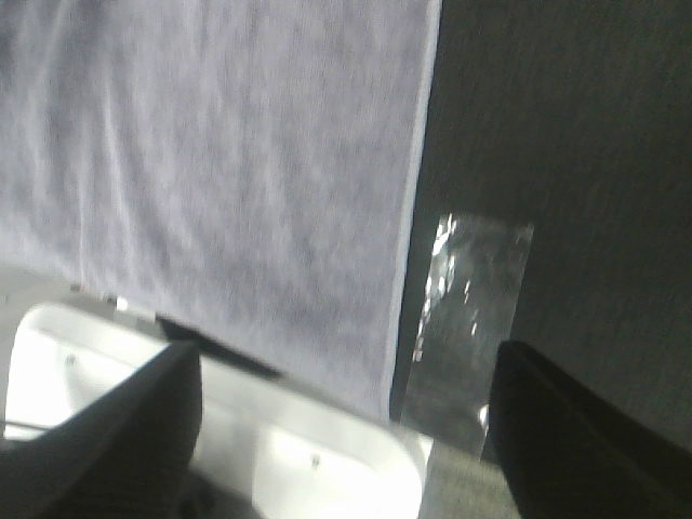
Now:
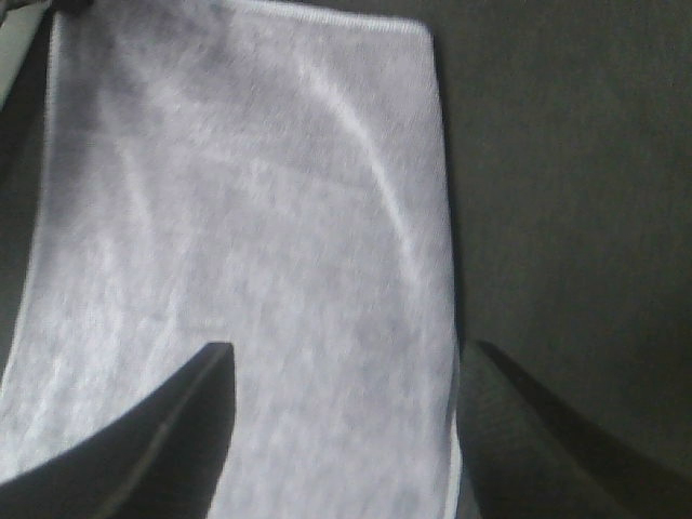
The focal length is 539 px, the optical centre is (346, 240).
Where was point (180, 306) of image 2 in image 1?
out of view
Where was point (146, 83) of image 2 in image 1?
out of view
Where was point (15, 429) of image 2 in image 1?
out of view
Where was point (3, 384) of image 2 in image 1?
out of view
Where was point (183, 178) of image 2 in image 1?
out of view
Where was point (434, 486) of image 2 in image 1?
out of view
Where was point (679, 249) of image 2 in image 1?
out of view
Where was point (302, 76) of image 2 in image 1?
out of view
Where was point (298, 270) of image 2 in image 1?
out of view
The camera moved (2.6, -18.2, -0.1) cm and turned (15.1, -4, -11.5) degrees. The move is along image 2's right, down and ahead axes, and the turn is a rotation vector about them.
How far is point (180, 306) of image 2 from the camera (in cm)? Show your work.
Same point in image 1: out of view, so can't triangulate
Depth by eye ≈ 34.1 cm
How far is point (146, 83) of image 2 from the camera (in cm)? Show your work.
Same point in image 1: out of view, so can't triangulate
Depth by eye ≈ 37.5 cm
